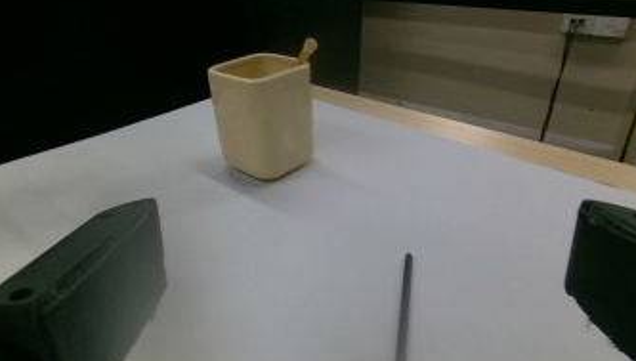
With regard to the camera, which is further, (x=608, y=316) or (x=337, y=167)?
(x=337, y=167)

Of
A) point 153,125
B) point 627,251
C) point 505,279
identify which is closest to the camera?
point 627,251

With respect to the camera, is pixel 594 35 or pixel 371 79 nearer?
pixel 594 35

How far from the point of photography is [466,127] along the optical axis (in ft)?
1.88

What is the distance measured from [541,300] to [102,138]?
1.787 feet

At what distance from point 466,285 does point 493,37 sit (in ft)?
4.42

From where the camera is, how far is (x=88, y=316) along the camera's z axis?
64 millimetres

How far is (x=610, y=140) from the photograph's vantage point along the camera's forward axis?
1316 mm

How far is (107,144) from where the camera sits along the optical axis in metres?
0.54

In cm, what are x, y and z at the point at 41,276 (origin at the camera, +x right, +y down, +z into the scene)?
(-4.1, 1.4, 6.1)

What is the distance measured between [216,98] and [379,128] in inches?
8.51

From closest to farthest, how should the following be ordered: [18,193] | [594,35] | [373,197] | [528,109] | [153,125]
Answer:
1. [373,197]
2. [18,193]
3. [153,125]
4. [594,35]
5. [528,109]

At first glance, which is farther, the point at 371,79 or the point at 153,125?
the point at 371,79

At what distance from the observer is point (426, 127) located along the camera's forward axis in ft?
1.90

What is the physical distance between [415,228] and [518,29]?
127.2 cm

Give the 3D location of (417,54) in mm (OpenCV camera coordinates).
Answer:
(390, -494, 1619)

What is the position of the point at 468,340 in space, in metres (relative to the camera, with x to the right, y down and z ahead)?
(0.093, 0.099, 0.252)

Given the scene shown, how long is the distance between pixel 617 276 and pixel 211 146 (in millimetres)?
490

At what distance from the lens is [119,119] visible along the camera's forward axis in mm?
891

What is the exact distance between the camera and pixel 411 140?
0.50 metres

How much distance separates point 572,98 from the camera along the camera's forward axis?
1335 mm

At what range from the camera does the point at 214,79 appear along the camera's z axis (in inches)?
15.95

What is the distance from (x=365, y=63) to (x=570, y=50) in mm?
780
